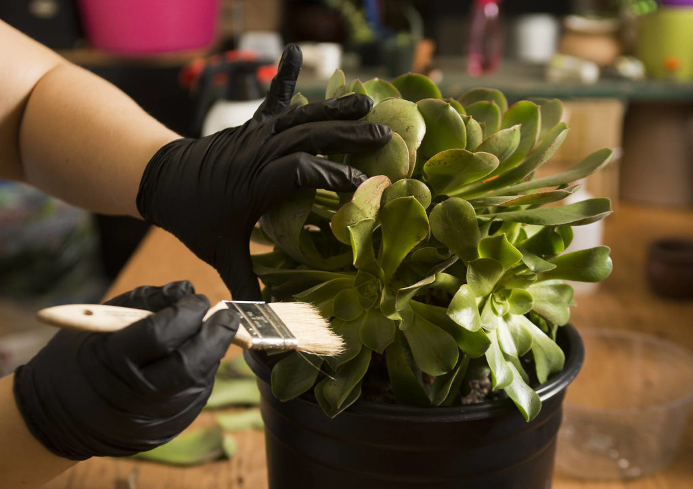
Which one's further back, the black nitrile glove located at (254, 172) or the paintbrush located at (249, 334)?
The black nitrile glove is the more distant one.
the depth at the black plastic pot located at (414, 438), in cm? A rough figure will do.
That's 65 centimeters.
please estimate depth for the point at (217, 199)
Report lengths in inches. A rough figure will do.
Depth: 30 inches.
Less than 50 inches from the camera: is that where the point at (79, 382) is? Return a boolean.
True
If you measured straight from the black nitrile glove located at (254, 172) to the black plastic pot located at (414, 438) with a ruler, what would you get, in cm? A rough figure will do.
They're about 23 centimeters apart.
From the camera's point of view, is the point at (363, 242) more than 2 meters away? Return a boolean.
False
